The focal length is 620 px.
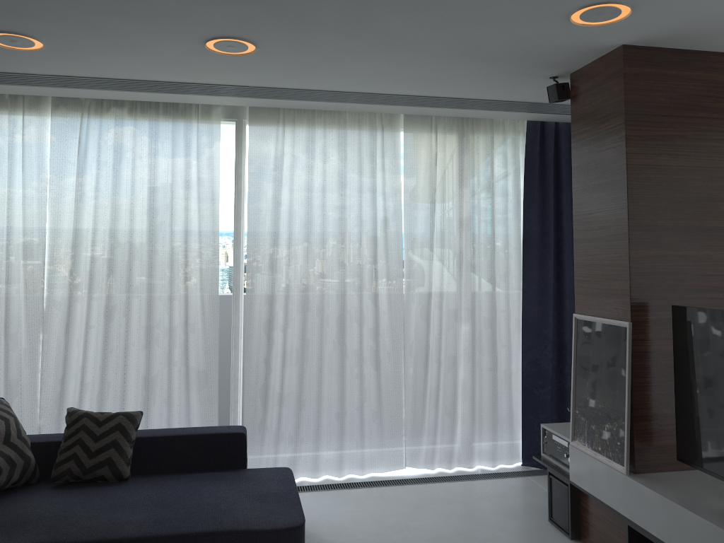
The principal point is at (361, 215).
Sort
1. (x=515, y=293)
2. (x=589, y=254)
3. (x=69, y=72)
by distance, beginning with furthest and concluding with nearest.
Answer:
1. (x=515, y=293)
2. (x=69, y=72)
3. (x=589, y=254)

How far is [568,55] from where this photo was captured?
3.22m

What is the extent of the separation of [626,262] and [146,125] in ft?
10.4

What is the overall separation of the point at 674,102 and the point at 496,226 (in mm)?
1814

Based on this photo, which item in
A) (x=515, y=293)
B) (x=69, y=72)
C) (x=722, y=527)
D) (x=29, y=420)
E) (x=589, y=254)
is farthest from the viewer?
(x=515, y=293)

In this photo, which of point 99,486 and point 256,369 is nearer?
point 99,486

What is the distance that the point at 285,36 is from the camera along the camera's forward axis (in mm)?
2963

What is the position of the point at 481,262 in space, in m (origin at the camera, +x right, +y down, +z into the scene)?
(0.89, 0.35, 4.65)

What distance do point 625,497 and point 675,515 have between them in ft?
1.13

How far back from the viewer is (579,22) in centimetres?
278

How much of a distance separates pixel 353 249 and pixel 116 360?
5.75ft

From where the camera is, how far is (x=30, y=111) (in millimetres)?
4131

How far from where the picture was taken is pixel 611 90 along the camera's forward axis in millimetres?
3145

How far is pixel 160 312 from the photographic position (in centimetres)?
422

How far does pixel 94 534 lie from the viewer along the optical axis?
8.84 feet

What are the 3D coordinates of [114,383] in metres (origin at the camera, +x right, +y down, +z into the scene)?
(-1.64, 1.11, 4.12)

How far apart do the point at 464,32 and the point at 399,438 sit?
285 cm

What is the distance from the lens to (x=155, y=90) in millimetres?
3892

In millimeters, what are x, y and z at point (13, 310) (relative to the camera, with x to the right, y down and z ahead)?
(-2237, 610, 4011)

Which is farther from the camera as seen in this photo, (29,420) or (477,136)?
(477,136)

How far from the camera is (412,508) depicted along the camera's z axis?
3771 mm

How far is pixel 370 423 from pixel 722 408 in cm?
240

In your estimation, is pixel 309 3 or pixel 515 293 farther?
pixel 515 293
